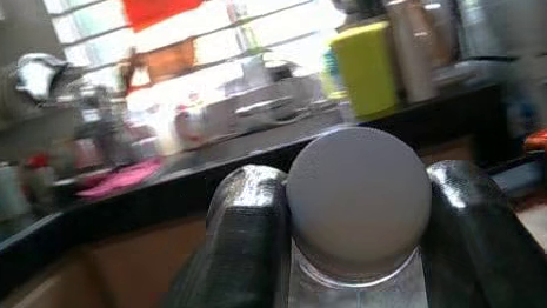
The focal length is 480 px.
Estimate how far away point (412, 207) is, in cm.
8.7
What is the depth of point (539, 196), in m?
0.649
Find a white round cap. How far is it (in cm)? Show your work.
Pixel: (359, 186)
Endpoints: (351, 128), (369, 277)
Apparent size = √((369 - 351)² + (277 - 128)²) = 150 px
Physical size ≈ 2.8 cm
Depth = focal length × physical size / apparent size = 480 × 2.8 / 150 = 9.0 cm
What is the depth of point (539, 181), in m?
0.633
